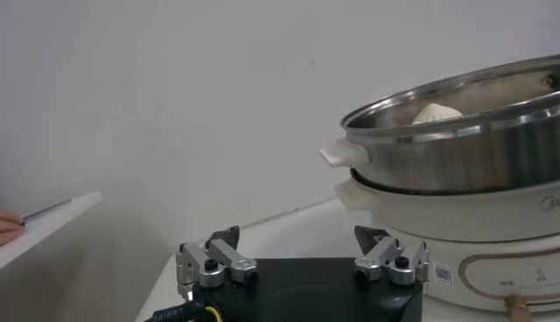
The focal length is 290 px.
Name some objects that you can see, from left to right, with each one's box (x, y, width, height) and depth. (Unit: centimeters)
white board: [0, 192, 102, 77]; 43.3 cm
white electric cooker: [320, 55, 240, 257]; 24.6 cm
stainless steel steamer pot: [321, 55, 239, 140]; 22.8 cm

